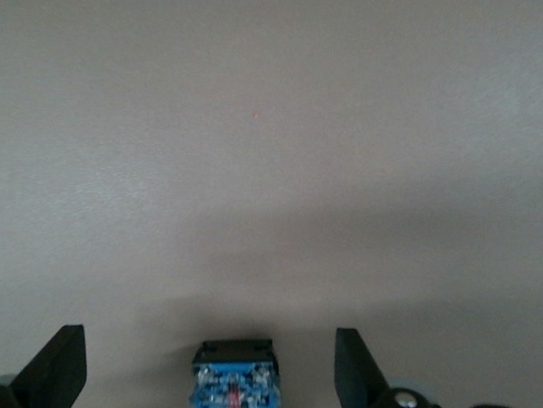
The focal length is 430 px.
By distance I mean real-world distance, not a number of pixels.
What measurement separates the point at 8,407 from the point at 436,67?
0.205 meters

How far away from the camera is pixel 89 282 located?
199mm

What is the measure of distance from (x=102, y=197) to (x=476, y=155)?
0.175m

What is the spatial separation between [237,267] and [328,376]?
6.4 centimetres

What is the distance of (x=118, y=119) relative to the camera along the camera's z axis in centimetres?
19.9

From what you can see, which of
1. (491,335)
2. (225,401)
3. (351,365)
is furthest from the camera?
(491,335)

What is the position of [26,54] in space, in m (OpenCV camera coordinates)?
(-0.122, -0.075, 0.200)

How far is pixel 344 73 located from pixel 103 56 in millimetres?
117

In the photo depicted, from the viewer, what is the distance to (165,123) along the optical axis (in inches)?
7.84

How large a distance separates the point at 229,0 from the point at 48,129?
10.8cm

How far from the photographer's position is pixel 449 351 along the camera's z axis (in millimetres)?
198

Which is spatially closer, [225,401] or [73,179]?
[225,401]

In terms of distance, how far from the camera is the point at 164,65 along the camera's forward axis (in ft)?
0.654

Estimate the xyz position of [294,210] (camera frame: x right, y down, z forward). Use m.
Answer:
(0.010, 0.003, 0.199)

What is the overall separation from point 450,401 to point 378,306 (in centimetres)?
5.2

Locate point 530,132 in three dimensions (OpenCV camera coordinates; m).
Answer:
(0.117, -0.033, 0.198)

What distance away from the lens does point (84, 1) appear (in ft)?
0.655

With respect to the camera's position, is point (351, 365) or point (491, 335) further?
point (491, 335)

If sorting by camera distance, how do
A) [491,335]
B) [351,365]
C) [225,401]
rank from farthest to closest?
[491,335] → [225,401] → [351,365]

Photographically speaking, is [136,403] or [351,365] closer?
[351,365]

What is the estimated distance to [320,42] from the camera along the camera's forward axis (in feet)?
0.652

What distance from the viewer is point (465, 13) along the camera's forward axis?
0.198 metres

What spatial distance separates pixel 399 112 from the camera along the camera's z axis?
0.198 metres
